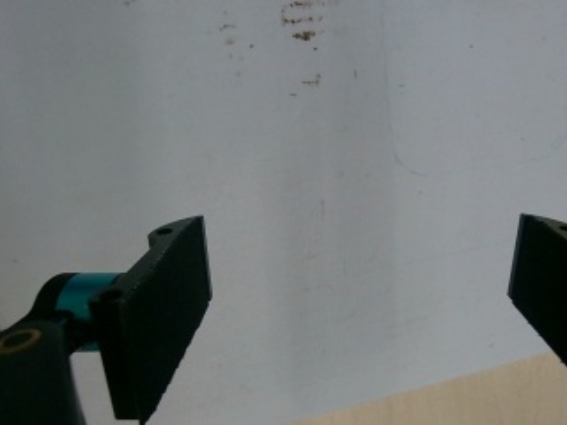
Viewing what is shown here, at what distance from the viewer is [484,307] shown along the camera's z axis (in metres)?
0.340

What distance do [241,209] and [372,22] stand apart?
172 mm

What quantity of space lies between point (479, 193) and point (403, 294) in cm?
11.0

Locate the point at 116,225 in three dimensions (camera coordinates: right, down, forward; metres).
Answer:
(-0.116, 0.009, 0.280)

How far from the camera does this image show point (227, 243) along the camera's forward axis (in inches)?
11.57

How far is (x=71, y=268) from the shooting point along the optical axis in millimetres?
280

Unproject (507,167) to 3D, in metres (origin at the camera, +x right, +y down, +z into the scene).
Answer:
(0.198, -0.040, 0.322)

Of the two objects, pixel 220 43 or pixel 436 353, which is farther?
pixel 436 353

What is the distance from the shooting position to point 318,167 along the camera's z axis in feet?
0.968

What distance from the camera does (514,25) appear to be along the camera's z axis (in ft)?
0.992

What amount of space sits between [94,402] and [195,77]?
249 mm

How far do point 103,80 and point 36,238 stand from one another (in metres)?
0.116

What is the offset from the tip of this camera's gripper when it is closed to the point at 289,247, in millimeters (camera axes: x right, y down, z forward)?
(-14, 18, 190)

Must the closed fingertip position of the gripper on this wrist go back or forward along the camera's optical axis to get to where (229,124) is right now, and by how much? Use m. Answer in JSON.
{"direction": "forward", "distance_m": 0.169}

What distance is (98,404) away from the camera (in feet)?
0.974

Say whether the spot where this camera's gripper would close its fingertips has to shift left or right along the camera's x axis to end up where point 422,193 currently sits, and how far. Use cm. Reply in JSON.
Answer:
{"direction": "right", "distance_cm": 9.7}

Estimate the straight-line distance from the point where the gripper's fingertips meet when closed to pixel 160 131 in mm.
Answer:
204

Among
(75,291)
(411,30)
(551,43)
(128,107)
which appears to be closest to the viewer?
(75,291)

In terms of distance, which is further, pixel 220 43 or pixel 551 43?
pixel 551 43

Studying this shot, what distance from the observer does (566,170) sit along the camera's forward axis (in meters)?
0.333

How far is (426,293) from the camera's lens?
12.89 inches

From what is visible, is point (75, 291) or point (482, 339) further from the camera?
point (482, 339)

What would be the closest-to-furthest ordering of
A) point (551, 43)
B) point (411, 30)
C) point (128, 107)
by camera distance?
1. point (128, 107)
2. point (411, 30)
3. point (551, 43)

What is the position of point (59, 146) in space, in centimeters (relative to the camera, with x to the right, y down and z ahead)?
(-14.7, -4.4, 26.6)

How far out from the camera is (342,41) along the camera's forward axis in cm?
28.3

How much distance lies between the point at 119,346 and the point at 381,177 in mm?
265

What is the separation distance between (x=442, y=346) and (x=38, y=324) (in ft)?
1.137
